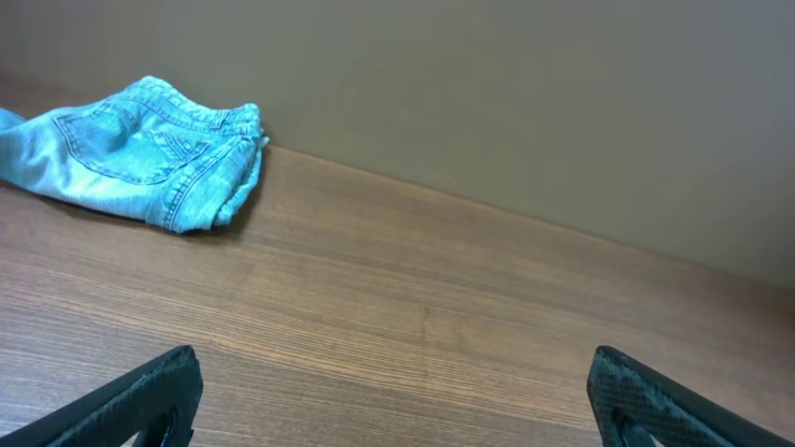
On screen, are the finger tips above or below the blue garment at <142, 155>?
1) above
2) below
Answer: 2
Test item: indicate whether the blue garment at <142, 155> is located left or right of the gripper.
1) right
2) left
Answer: 2
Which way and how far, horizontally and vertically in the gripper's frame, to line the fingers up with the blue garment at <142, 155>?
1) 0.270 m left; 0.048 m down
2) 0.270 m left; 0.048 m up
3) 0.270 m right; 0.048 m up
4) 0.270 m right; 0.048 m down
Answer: 1
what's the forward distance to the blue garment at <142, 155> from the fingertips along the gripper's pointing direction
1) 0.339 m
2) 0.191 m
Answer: 1
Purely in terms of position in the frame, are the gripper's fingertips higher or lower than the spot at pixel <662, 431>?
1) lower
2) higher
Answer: 2
